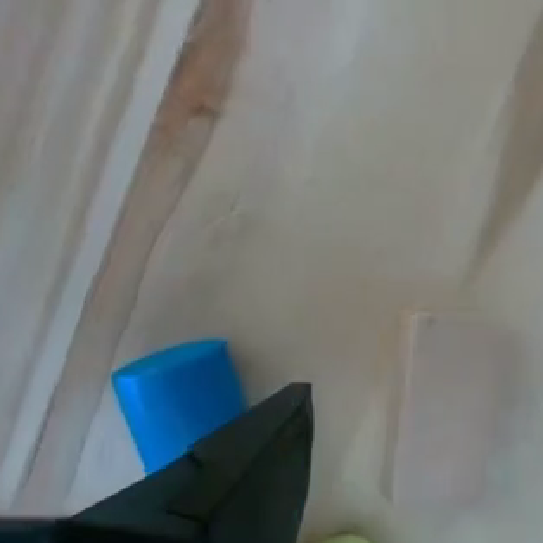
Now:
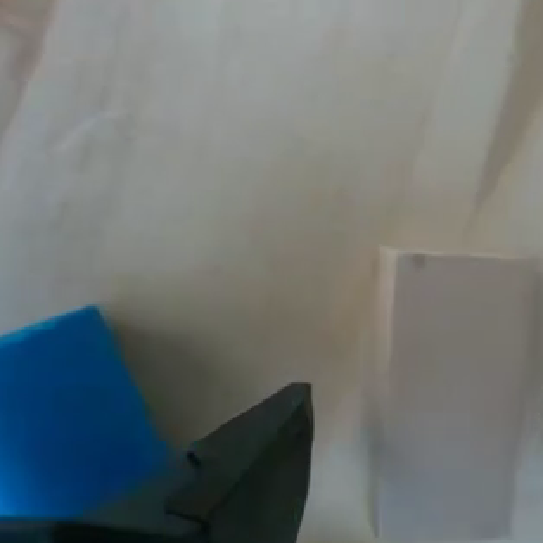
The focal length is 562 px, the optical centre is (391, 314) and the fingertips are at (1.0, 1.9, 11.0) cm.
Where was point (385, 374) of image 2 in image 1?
[406, 392]
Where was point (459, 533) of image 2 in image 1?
[451, 500]
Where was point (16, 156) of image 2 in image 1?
[174, 237]
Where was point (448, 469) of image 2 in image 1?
[445, 454]
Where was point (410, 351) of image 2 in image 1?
[424, 378]
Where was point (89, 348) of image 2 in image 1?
[216, 368]
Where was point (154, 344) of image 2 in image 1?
[251, 366]
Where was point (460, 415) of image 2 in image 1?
[455, 419]
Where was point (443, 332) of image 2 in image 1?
[446, 367]
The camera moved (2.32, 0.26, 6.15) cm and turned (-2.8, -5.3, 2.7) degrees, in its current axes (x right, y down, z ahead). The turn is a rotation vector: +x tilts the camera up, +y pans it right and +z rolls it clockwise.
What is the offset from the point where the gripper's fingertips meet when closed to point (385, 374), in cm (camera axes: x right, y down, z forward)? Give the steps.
In image 1: (406, 392)
Lens distortion: small
Without the rotation = (406, 392) rotated by (2.8, 5.3, -2.7) degrees = (461, 363)
Shift in x = 461 - 385 = 76 px
Pixels from centre = 461 - 391 = 70 px
Depth = (focal length × move right - pixels from centre × move ahead) / shift = (562 × 2.32 - 70 × 6.15) / 76 = (1303.84 - 430.5) / 76 = 873.34 / 76 = 11.5 cm
Right of the camera = (x - centre x) × depth / focal length = (385 - 391) × 11.5 / 562 = -0.1 cm
Down from the camera = (y - centre y) × depth / focal length = (374 - 314) × 11.5 / 562 = 1.2 cm
Offset = (right, down, depth) - fingertips = (-0.1, 1.2, 11.5) - (1.0, 1.9, 11.0) = (-1.1, -0.7, 0.5) cm
Between the fingers? maybe
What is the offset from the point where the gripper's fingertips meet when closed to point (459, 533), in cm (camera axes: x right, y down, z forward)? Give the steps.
In image 1: (451, 500)
Lens distortion: small
Without the rotation = (451, 500) rotated by (2.8, 5.3, -2.7) degrees = (511, 468)
Shift in y = 468 - 533 = -65 px
Pixels from centre = 468 - 314 = 154 px
Depth = (focal length × move down - pixels from centre × move ahead) / shift = (562 × 0.26 - 154 × 6.15) / (-65) = (146.12 - 947.1) / (-65) = -800.98 / (-65) = 12.3 cm
Right of the camera = (x - centre x) × depth / focal length = (459 - 391) × 12.3 / 562 = 1.5 cm
Down from the camera = (y - centre y) × depth / focal length = (533 - 314) × 12.3 / 562 = 4.8 cm
Offset = (right, down, depth) - fingertips = (1.5, 4.8, 12.3) - (1.0, 1.9, 11.0) = (0.5, 2.9, 1.3) cm
Between the fingers? no
